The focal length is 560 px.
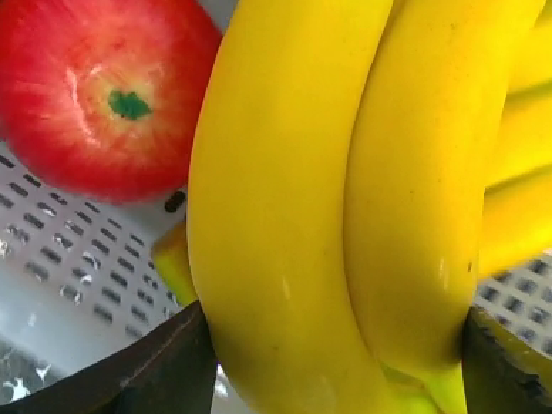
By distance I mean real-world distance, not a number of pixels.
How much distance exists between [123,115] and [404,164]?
0.289 ft

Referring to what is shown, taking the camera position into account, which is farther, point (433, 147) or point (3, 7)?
point (3, 7)

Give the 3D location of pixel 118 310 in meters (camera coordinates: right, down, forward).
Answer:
(-0.046, 0.031, 0.170)

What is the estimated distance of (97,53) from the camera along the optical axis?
169 millimetres

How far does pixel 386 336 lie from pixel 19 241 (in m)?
0.11

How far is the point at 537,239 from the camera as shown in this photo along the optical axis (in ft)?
0.63

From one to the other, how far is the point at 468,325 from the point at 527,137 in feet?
0.26

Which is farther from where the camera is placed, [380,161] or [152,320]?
[152,320]

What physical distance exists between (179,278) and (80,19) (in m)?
0.08

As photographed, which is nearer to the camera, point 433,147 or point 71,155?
point 433,147

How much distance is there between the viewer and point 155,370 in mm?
98

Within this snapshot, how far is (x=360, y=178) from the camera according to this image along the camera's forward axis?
0.423 feet

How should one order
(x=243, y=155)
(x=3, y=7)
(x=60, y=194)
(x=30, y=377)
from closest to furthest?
(x=243, y=155) → (x=3, y=7) → (x=60, y=194) → (x=30, y=377)

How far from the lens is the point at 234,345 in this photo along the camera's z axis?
0.13 meters

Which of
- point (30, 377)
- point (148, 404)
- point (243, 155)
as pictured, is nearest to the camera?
point (148, 404)

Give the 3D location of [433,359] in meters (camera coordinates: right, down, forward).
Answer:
(0.039, 0.038, 0.132)

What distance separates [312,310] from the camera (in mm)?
124

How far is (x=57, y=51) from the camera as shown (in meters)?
0.17

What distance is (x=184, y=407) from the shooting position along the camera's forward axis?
11.2 cm

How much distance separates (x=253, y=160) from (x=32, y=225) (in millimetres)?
91

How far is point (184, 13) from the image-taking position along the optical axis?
180 millimetres

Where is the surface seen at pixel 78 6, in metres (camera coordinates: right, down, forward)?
(-0.055, -0.056, 0.169)

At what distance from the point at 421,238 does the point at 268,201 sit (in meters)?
0.04
